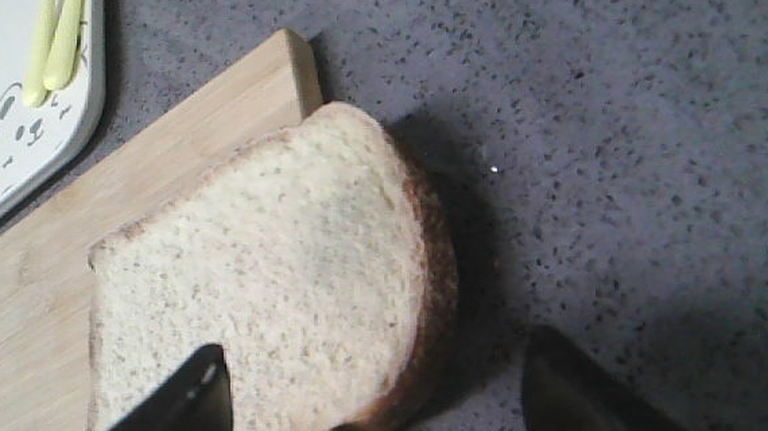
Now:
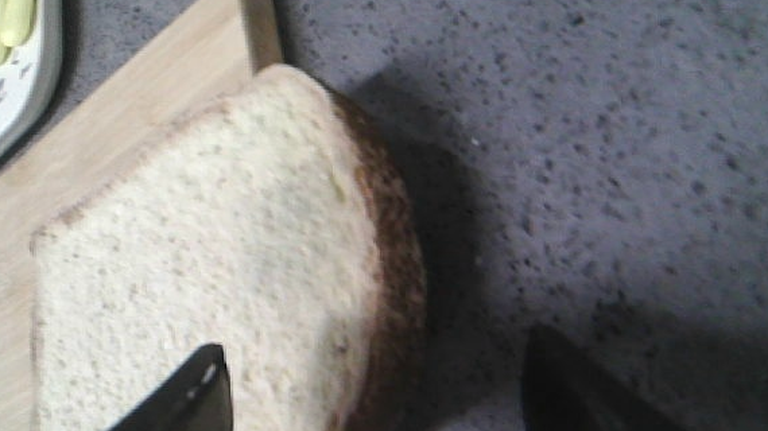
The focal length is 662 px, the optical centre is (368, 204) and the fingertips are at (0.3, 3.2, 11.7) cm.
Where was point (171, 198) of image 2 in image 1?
[234, 211]
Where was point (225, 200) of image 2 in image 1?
[285, 210]
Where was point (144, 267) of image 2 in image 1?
[207, 270]
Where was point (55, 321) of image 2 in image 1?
[115, 322]
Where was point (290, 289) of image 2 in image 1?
[346, 279]
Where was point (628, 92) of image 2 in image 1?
[620, 129]
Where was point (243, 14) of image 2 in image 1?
[293, 64]
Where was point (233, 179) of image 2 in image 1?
[293, 194]
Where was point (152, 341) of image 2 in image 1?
[215, 331]
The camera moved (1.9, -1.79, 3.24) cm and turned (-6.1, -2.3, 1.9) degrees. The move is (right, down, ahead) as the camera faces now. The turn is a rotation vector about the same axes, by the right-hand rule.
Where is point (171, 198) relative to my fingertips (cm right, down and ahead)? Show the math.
In image 1: (234, 211)
Lens distortion: small
With the camera's turn undone = (234, 211) rotated by (6.1, 2.3, -1.9) degrees = (260, 145)
Shift in x = 260 - 171 = 89 px
Pixels from centre = 260 - 368 = -108 px
Depth = (focal length · move right - pixels from centre · move ahead) / shift = (662 · 1.9 - (-108) · 3.24) / 89 = (1257.8 - (-349.92)) / 89 = 1607.72 / 89 = 18.1 cm
Right of the camera = (x - centre x) · depth / focal length = (171 - 368) · 18.1 / 662 = -5.4 cm
Down from the camera = (y - centre y) · depth / focal length = (198 - 204) · 18.1 / 662 = -0.2 cm
From the fingertips = (right, down, depth) - fingertips = (-5.4, -0.2, 18.1) - (0.3, 3.2, 11.7) = (-5.7, -3.4, 6.4) cm
Between the fingers? no
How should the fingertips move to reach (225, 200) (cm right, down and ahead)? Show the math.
In image 1: (285, 210)
Lens distortion: small
With the camera's turn undone = (285, 210) rotated by (6.1, 2.3, -1.9) degrees = (311, 142)
Shift in x = 311 - 225 = 86 px
Pixels from centre = 311 - 368 = -57 px
Depth = (focal length · move right - pixels from centre · move ahead) / shift = (662 · 1.9 - (-57) · 3.24) / 86 = (1257.8 - (-184.68)) / 86 = 1442.48 / 86 = 16.8 cm
Right of the camera = (x - centre x) · depth / focal length = (225 - 368) · 16.8 / 662 = -3.6 cm
Down from the camera = (y - centre y) · depth / focal length = (200 - 204) · 16.8 / 662 = -0.1 cm
From the fingertips = (right, down, depth) - fingertips = (-3.6, -0.1, 16.8) - (0.3, 3.2, 11.7) = (-3.9, -3.3, 5.1) cm
Between the fingers? no
